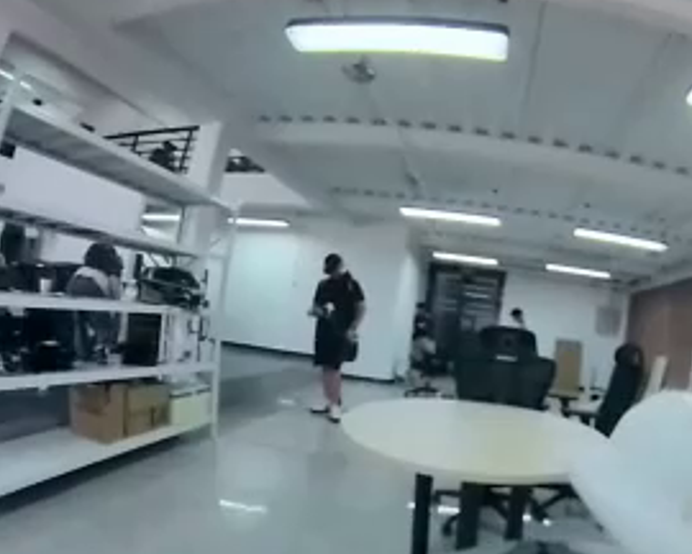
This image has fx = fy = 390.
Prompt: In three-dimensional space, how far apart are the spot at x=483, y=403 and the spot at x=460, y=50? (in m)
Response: 1.711 meters

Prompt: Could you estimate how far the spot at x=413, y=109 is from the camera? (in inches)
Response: 124.0 inches

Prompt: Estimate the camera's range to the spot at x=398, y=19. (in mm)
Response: 1774 millimeters

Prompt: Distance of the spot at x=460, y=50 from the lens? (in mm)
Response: 1779 millimeters

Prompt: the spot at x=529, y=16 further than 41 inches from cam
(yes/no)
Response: yes

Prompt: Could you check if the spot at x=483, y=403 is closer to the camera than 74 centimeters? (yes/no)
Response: no

